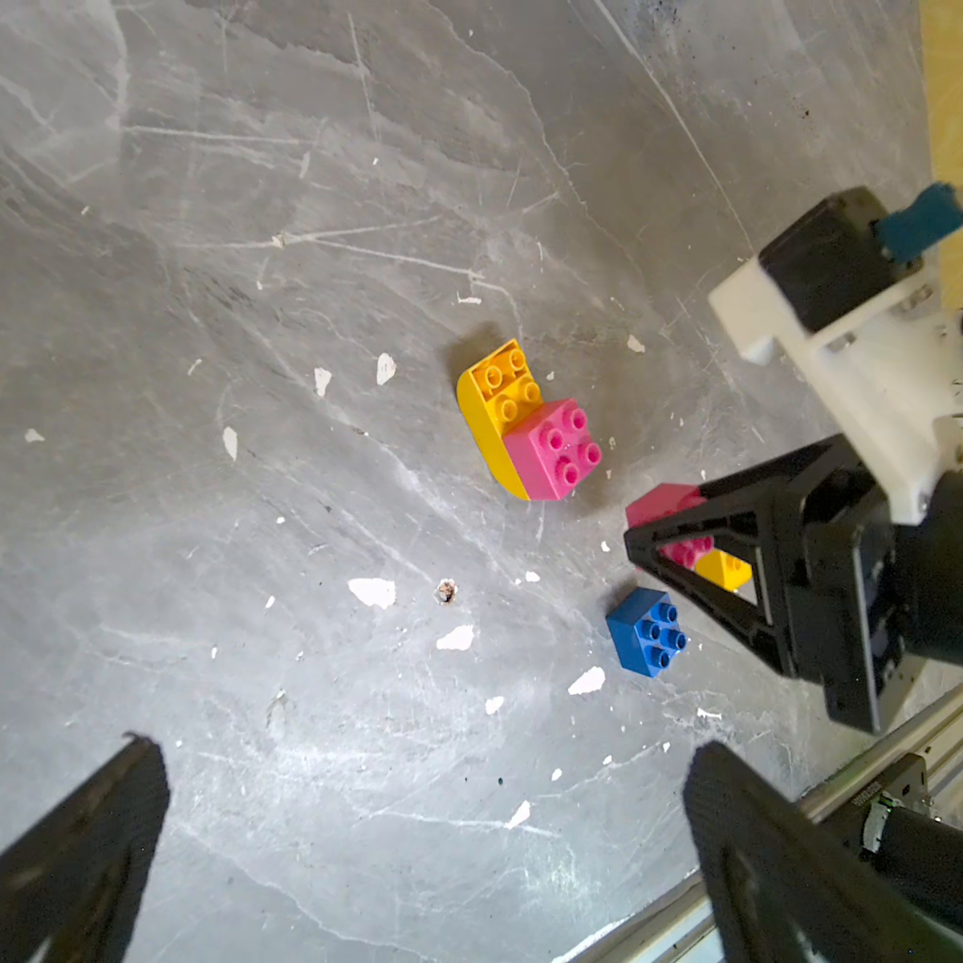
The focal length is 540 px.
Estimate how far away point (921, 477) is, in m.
0.171
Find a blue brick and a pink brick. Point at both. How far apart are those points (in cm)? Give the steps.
Blue brick: at (646, 630), depth: about 28.0 cm
Pink brick: at (554, 456), depth: about 23.1 cm
Gap across the image: about 10.3 cm
Depth gap = 28.0 - 23.1 = 4.9 cm
Distance = sqrt(gap across the image^2 + depth gap^2) = sqrt(10.3^2 + 4.9^2) = 11.4 cm
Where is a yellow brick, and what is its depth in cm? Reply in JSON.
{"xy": [496, 386], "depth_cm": 23.7}
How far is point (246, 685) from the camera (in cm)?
20.0
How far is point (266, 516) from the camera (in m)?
0.206
